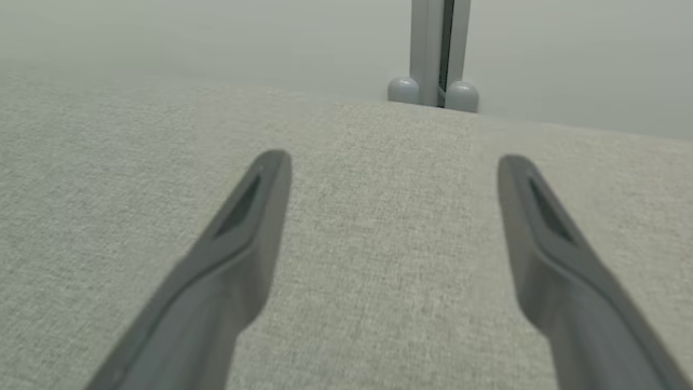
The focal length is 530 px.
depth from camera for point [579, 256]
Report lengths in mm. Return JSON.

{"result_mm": 78}

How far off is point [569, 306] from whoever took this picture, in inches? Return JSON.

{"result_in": 2.9}

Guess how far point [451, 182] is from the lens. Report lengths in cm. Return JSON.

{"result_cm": 25.1}

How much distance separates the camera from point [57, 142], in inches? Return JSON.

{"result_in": 11.2}

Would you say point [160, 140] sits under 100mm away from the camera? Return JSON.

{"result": false}

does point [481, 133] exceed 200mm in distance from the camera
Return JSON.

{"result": true}

